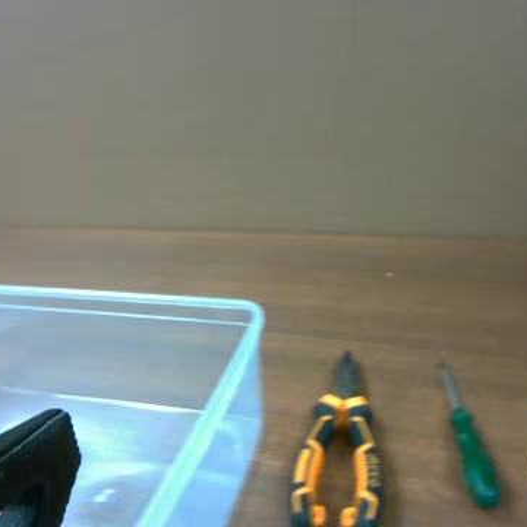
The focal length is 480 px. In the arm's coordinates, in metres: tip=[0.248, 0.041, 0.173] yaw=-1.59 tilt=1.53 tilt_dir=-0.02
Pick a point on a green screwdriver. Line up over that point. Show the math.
Green screwdriver: pixel (477, 461)
Where the gripper would land: below the image
Offset right in the image ≈ 0.092 m
Offset up in the image ≈ 0.131 m
Image right, in the arm's axes = (cos(yaw), sin(yaw)) = (cos(-1.59), sin(-1.59)) = (-0.019, -1.000)
Image up, in the arm's axes = (-sin(yaw), cos(yaw)) = (1.000, -0.019)
Move = offset right * image right + offset up * image up = 0.092 * (-0.019, -1.000) + 0.131 * (1.000, -0.019) = (0.129, -0.094) m
Goal = tip + move = (0.248, 0.041) + (0.129, -0.094) = (0.377, -0.053) m
Distance to move = sqrt(0.129^2 + (-0.094)^2) = 0.160 m
Lined up before the move (within 0.02 m)? 0.160 >= 0.02, so no
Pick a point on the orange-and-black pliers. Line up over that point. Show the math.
Orange-and-black pliers: pixel (340, 410)
Where the gripper would land: below the image
Offset right in the image ≈ 0.012 m
Offset up in the image ≈ 0.179 m
Image right, in the arm's axes = (cos(yaw), sin(yaw)) = (cos(-1.59), sin(-1.59)) = (-0.019, -1.000)
Image up, in the arm's axes = (-sin(yaw), cos(yaw)) = (1.000, -0.019)
Move = offset right * image right + offset up * image up = 0.012 * (-0.019, -1.000) + 0.179 * (1.000, -0.019) = (0.179, -0.015) m
Goal = tip + move = (0.248, 0.041) + (0.179, -0.015) = (0.427, 0.026) m
Distance to move = sqrt(0.179^2 + (-0.015)^2) = 0.180 m
Lined up before the move (within 0.02 m)? 0.180 >= 0.02, so no
